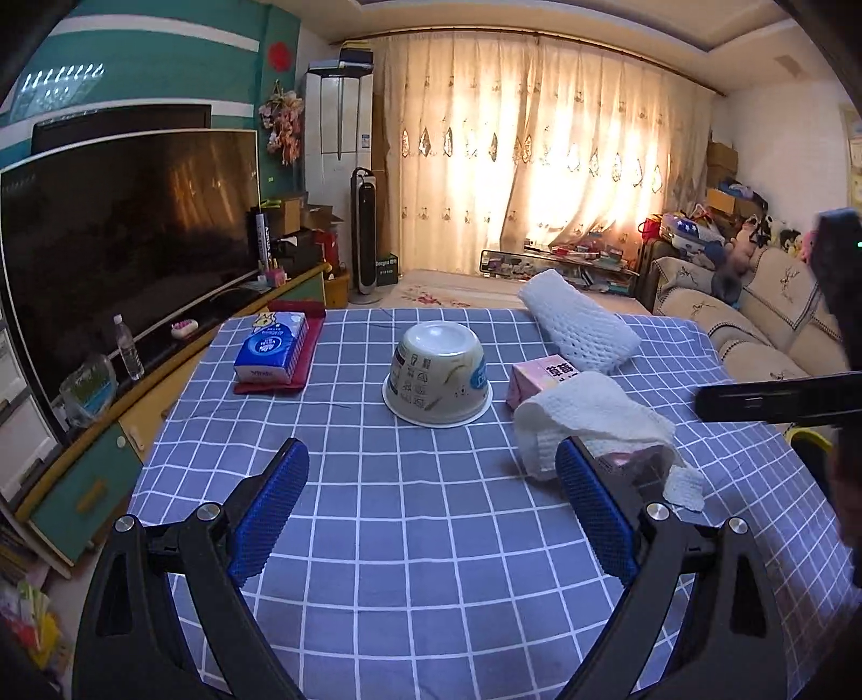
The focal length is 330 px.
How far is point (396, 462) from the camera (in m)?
0.212
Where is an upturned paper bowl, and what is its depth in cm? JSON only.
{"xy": [439, 371], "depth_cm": 23.4}
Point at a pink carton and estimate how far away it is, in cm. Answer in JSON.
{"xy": [541, 377], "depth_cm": 23.7}
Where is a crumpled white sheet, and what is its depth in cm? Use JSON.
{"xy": [592, 414], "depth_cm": 18.7}
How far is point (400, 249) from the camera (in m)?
2.761
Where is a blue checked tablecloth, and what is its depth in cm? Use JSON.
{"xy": [409, 517], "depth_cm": 17.5}
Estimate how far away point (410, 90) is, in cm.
207.9
